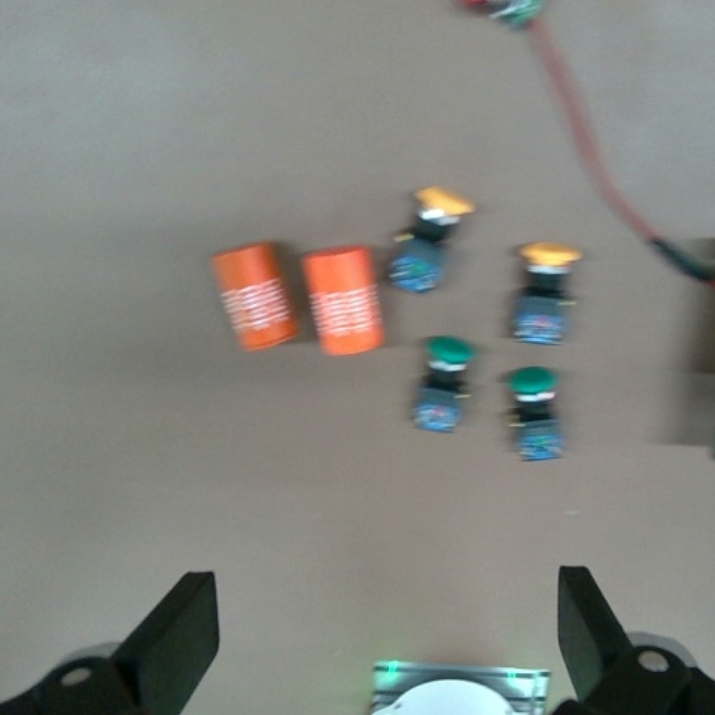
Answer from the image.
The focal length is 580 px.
Width of the orange cylinder at (x=344, y=306) please. (Unit: centimeters) Number only.
Answer:
5.3
distance the orange cylinder at (x=344, y=306) and the green-capped button at (x=531, y=380)
(Unit: centimeters) Number only.
Answer:
16.7
Could you tell me how long the orange cylinder at (x=344, y=306) is in the real world? (Unit: centimeters) Number only.
Answer:
8.4
At what distance from the camera does the green-capped button at (x=531, y=380) appear? (Unit: centimeters) Number only.
Answer:
48.8
From where this photo was taken, how far away is the orange cylinder at (x=344, y=306)? (Unit: centimeters) Number only.
Answer:
45.2
